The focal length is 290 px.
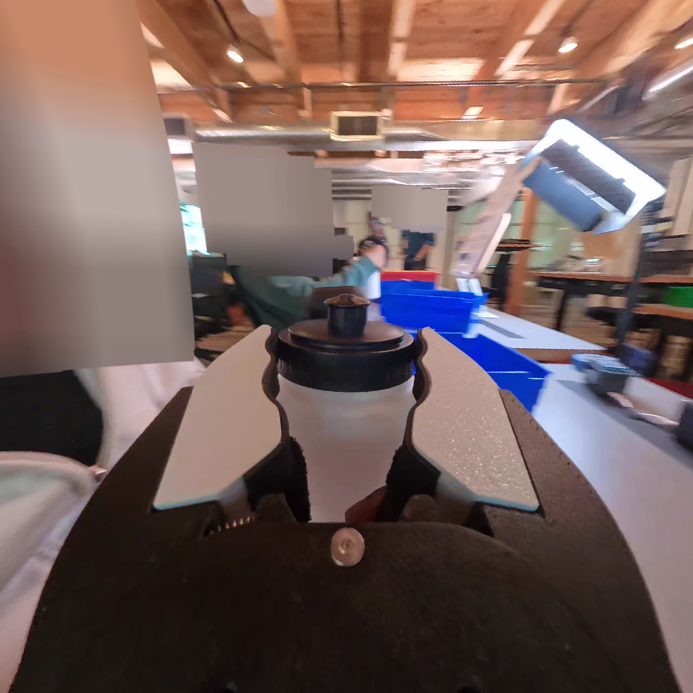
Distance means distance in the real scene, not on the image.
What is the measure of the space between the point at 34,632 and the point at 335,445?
0.268 meters

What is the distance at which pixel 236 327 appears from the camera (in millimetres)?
4304

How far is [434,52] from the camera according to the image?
3595mm

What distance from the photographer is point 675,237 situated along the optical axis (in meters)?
2.642

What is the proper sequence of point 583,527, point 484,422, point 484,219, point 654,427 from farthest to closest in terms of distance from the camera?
point 484,219
point 654,427
point 484,422
point 583,527

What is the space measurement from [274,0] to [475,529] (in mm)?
3769

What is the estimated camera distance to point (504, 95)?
4041mm

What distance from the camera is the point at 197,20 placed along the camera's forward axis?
3.159m

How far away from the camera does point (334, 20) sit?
3.141m

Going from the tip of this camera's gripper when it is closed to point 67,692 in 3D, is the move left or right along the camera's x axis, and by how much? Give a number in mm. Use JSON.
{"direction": "left", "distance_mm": 33}

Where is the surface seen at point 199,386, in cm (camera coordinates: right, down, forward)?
(-4.5, 1.2, 8.9)

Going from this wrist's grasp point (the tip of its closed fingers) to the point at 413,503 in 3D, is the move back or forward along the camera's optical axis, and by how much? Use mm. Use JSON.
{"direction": "back", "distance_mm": 84}

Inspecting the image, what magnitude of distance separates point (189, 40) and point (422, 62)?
286.0 centimetres

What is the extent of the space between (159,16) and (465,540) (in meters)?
4.842

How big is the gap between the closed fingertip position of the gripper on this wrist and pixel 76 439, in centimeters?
23.3

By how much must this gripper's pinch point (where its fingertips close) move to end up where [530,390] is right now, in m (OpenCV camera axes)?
(0.244, 0.067, 0.238)

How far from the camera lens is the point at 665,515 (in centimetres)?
28.7

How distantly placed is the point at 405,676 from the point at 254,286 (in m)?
1.015

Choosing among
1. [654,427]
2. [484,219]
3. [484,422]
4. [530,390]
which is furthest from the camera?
[484,219]

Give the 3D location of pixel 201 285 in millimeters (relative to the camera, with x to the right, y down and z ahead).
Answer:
(-1258, -532, 2530)

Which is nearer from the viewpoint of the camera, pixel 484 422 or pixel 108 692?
pixel 108 692

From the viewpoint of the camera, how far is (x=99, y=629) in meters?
0.041

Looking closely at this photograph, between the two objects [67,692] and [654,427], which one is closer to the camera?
[67,692]

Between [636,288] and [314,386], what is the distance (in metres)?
0.986

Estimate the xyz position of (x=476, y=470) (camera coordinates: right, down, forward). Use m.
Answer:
(0.030, 0.029, 0.067)

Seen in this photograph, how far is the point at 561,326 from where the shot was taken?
293.3 centimetres

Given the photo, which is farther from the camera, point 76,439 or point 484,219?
point 484,219
